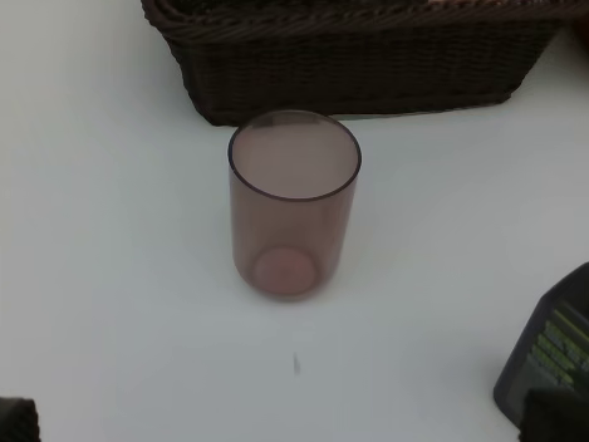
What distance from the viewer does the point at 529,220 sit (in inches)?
20.24

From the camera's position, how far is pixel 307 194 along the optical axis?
44.2 cm

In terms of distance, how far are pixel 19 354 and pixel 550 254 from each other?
32.9 centimetres

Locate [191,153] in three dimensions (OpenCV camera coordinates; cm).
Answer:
(-7.2, -4.7, 53.4)

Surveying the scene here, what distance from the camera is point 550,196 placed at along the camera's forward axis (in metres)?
0.530

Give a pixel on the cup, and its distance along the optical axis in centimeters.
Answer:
(293,207), 38.0 centimeters

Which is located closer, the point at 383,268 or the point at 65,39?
the point at 383,268

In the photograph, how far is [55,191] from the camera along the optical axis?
0.503 m

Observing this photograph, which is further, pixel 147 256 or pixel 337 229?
pixel 147 256

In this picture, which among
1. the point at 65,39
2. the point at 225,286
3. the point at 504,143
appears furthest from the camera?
the point at 65,39

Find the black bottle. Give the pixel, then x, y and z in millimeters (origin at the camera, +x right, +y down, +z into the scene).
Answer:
(585, 340), at (126, 52, 343)

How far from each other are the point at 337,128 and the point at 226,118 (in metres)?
0.152

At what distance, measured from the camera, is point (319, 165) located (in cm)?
42.7

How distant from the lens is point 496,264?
0.488m

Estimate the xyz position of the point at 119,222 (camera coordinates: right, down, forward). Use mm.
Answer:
(-113, 1, 489)

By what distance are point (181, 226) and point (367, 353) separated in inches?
5.70

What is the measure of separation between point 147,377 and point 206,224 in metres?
0.115

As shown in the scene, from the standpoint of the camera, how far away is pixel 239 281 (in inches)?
18.32

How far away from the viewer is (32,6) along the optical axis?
0.634 m
